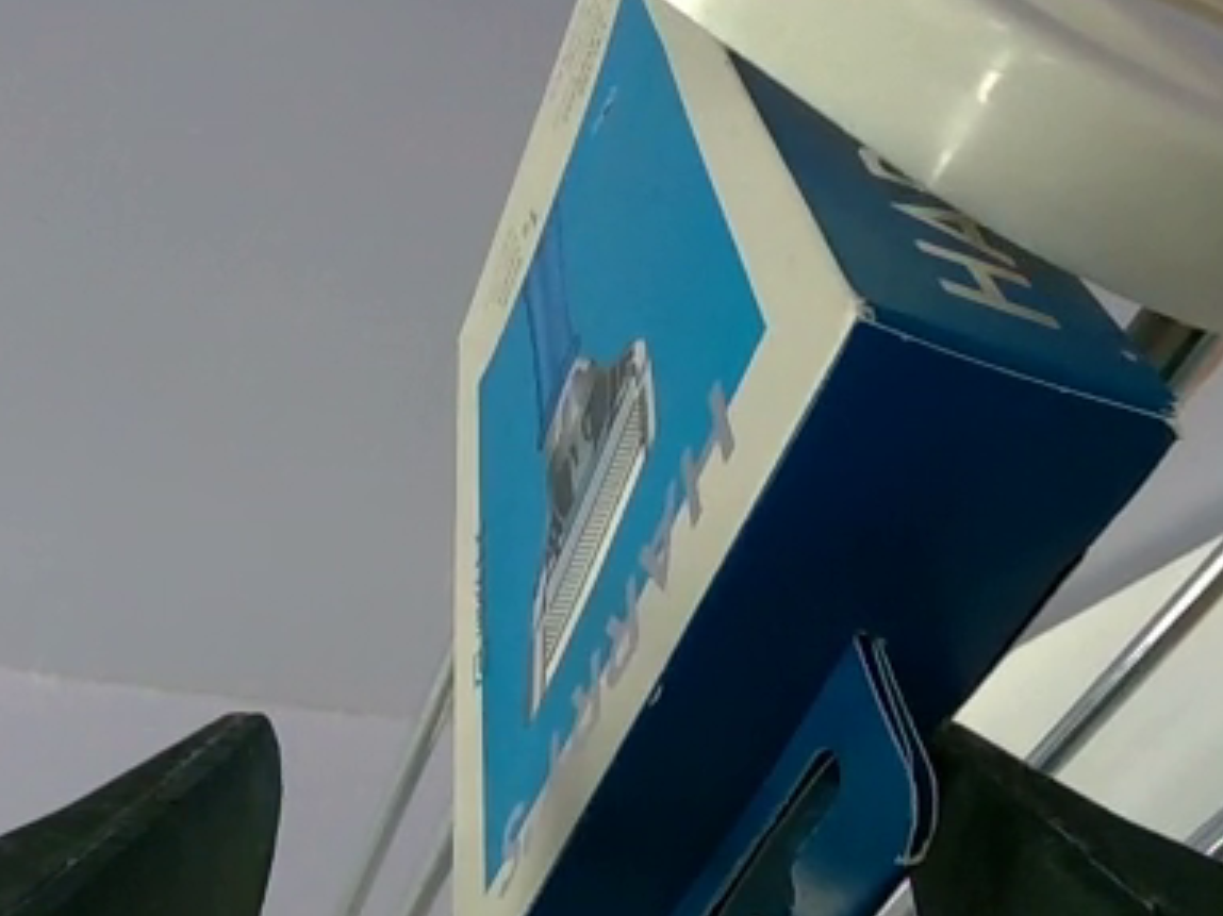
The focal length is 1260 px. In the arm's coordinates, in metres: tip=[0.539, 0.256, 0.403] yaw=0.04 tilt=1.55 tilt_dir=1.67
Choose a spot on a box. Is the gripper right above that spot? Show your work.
Box: pixel (793, 435)
Going straight down, the gripper lands at: (581, 727)
Offset right in the picture ≈ 0.050 m
Offset up in the picture ≈ 0.005 m
Picture right, in the arm's axes = (cos(yaw), sin(yaw)) = (cos(0.04), sin(0.04)) = (0.999, 0.040)
Picture up, in the arm's axes = (-sin(yaw), cos(yaw)) = (-0.040, 0.999)
Move = offset right × picture right + offset up × picture up = 0.050 × (0.999, 0.040) + 0.005 × (-0.040, 0.999) = (0.050, 0.007) m
Target = tip + move = (0.539, 0.256) + (0.050, 0.007) = (0.589, 0.263) m
Length of the move = √(0.050² + 0.007²) = 0.050 m
Lined up (within 0.02 m)? 0.050 ≥ 0.02, so no
